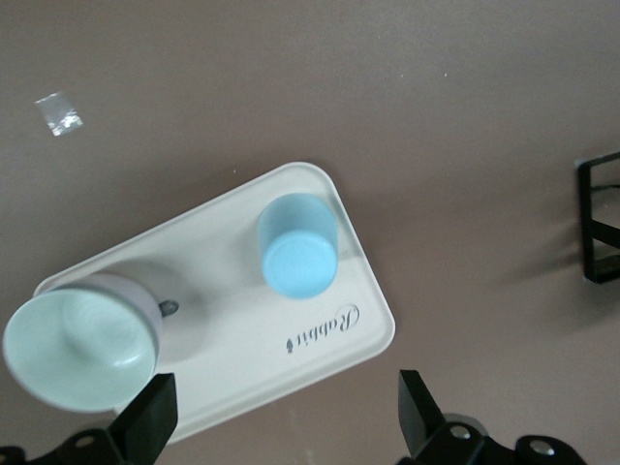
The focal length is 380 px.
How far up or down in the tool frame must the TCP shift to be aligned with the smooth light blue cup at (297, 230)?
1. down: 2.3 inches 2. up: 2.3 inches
2
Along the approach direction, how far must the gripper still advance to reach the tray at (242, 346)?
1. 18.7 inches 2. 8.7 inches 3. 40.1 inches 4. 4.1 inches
2
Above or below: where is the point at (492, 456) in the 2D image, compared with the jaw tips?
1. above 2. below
2
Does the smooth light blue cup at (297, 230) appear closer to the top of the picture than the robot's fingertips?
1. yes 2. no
1
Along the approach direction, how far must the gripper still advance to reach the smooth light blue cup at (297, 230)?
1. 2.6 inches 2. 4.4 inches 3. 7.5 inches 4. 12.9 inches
2
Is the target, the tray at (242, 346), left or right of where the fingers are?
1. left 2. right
1
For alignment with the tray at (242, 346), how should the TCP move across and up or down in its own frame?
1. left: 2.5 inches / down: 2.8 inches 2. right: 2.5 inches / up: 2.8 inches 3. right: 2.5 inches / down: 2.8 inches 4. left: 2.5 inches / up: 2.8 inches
1
